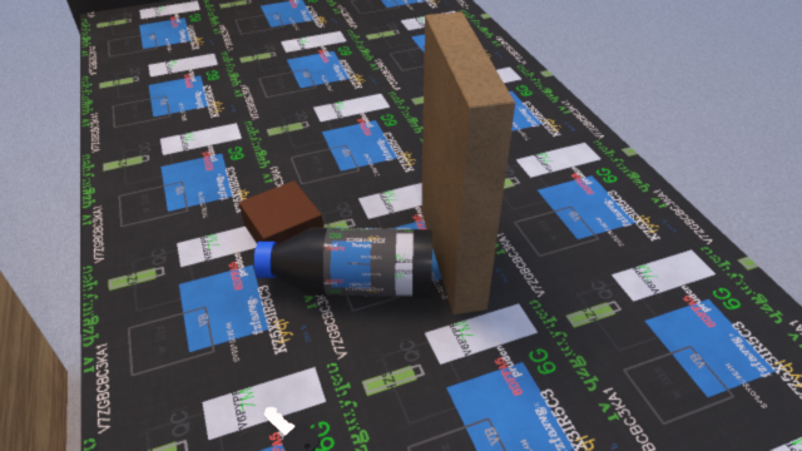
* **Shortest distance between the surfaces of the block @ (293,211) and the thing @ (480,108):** 9 cm
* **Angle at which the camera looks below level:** 44°
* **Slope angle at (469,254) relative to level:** 90°
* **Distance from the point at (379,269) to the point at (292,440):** 14 cm
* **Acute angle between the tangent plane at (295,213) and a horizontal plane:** 0°
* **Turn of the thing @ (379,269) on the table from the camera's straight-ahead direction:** 88°
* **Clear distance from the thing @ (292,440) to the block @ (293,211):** 15 cm
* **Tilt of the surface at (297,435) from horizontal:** 1°
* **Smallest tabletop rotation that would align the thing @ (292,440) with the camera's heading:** 47°
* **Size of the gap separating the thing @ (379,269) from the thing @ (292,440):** 10 cm
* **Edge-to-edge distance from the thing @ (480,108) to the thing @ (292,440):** 14 cm
